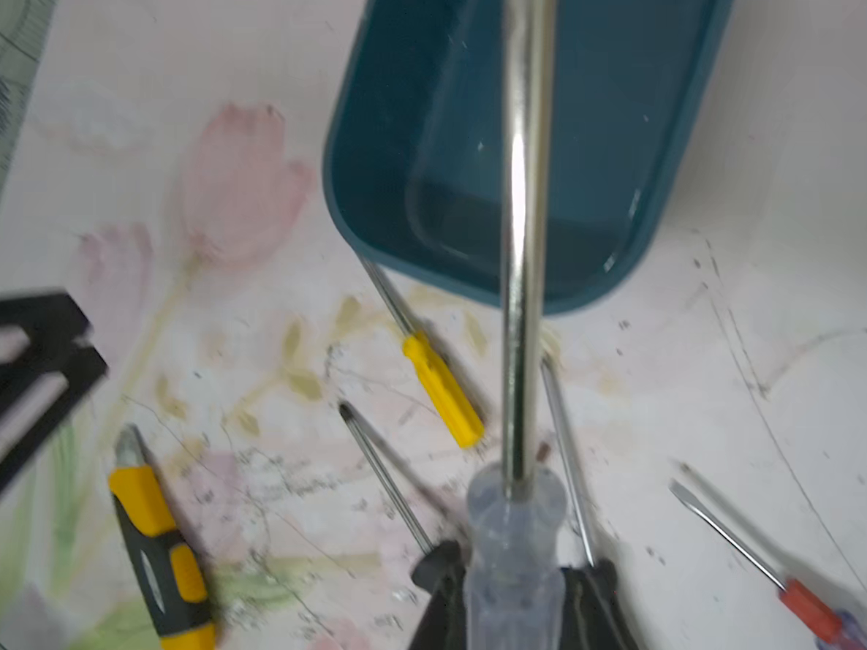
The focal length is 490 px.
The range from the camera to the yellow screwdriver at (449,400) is 266 millimetres.
